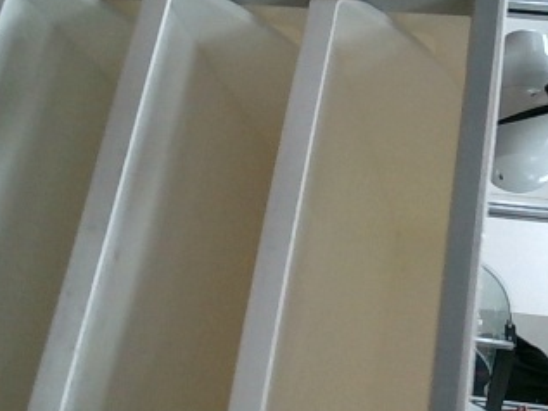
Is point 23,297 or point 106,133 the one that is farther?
point 23,297

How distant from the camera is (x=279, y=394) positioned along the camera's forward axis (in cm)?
22.6

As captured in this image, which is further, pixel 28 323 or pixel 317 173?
pixel 28 323

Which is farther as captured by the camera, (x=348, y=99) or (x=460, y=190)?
(x=348, y=99)

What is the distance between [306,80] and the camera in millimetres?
253

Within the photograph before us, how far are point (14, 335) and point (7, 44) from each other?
0.119 metres

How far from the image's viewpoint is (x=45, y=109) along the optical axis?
30.1cm

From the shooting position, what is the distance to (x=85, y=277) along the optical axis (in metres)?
0.245

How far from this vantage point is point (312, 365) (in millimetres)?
232

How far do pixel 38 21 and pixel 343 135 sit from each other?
0.142 metres

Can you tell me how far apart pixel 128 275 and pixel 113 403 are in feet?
0.148

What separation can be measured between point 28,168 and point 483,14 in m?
0.194

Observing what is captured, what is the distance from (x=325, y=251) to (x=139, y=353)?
0.076 meters

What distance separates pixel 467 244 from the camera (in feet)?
0.706

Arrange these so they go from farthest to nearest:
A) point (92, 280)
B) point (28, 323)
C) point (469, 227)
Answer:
point (28, 323) > point (92, 280) > point (469, 227)

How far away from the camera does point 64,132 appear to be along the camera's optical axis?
0.994 feet

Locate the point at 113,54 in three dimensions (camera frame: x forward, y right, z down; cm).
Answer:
(30.6, -6.8, -6.6)

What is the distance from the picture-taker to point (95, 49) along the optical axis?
1.003 ft

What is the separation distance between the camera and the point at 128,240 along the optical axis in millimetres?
257

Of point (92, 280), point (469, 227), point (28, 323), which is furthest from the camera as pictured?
point (28, 323)

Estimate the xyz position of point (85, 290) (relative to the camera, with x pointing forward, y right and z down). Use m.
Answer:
(0.243, -0.064, 0.030)

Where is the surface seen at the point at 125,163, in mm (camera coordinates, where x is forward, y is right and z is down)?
(258, -53, -15)

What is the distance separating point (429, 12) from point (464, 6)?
0.046ft
